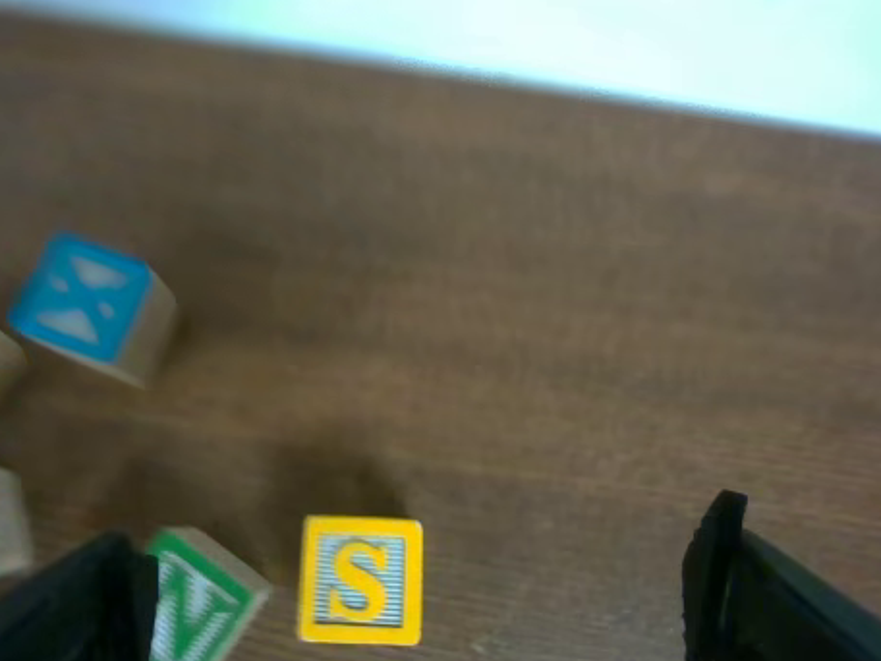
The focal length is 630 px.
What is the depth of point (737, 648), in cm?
8.1
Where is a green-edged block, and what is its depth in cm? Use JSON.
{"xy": [213, 592], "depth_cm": 16.0}
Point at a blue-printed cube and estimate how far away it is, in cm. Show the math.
Position in the image: (97, 306)
Edge pixels: (75, 358), (122, 256)
Size in the image = √((122 - 75)² + (358 - 256)²) = 112 px
Actual size ≈ 3.2 cm
Distance = focal length × actual size / size in the image = 630 × 3.2 / 112 = 18.0 cm
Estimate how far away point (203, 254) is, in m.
0.220
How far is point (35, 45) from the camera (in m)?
0.243
